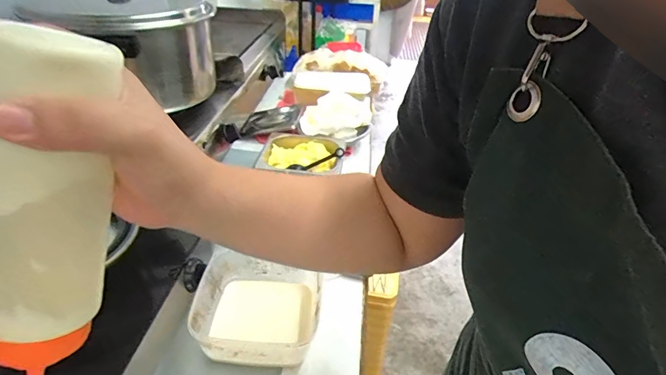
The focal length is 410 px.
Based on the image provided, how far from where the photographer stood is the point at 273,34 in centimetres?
122.4

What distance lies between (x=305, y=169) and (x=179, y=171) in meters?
0.592

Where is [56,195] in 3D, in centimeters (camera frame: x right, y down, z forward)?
(-12.8, 0.4, 18.8)

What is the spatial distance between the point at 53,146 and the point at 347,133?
78.5 centimetres

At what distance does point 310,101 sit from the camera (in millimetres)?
1112

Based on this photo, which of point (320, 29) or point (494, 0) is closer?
point (494, 0)

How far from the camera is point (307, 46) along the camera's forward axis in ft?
5.184

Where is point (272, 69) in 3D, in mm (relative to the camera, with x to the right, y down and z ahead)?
(-175, -339, 1175)

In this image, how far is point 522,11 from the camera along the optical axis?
202 mm

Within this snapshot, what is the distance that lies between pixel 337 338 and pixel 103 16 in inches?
21.82

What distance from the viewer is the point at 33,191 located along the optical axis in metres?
0.182

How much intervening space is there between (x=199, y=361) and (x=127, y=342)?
98 millimetres

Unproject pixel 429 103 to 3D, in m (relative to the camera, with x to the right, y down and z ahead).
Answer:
(0.065, -0.056, 0.272)

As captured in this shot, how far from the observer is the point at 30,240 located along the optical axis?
19.1cm

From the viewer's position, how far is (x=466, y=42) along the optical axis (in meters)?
0.228

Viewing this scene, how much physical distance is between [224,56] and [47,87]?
804 millimetres

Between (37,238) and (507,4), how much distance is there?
258 millimetres

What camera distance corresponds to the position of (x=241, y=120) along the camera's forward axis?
1081 mm

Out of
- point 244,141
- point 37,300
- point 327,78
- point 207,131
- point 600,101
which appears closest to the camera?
point 600,101

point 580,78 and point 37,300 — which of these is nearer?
point 580,78

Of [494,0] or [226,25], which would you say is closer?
[494,0]

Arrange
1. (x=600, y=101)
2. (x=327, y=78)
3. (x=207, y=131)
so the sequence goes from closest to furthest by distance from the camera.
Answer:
(x=600, y=101) < (x=207, y=131) < (x=327, y=78)

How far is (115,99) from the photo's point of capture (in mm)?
196
